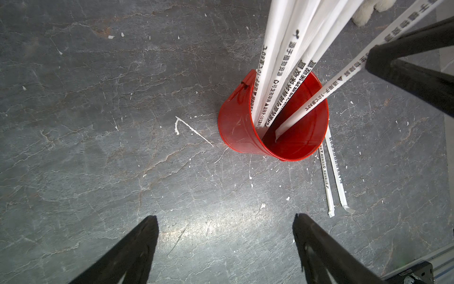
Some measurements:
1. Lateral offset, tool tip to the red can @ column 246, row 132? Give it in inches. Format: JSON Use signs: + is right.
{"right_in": 0.8}
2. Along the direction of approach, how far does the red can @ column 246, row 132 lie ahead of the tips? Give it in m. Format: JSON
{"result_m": 0.089}
